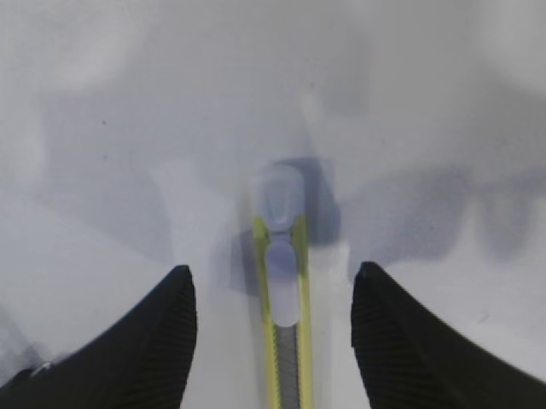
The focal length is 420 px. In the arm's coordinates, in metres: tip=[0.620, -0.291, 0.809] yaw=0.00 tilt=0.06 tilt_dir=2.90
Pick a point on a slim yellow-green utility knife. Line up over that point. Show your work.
Slim yellow-green utility knife: at (283, 342)
Where the gripper would land: (270, 276)
Gap right in the picture: about 0.004 m
Gap up in the picture: about -0.025 m
Picture right, in the arm's axes = (cos(yaw), sin(yaw)) = (cos(0.00), sin(0.00)) = (1.000, 0.000)
Picture up, in the arm's axes = (-sin(yaw), cos(yaw)) = (0.000, 1.000)
Move = gap right * picture right + gap up * picture up = 0.004 * (1.000, 0.000) + (-0.025) * (0.000, 1.000) = (0.004, -0.025) m
New position = tip + move = (0.620, -0.291) + (0.004, -0.025) = (0.624, -0.316) m
Distance to move = sqrt(0.004^2 + (-0.025)^2) = 0.025 m
Lined up before moving (within 0.02 m)? 0.025 >= 0.02, so no
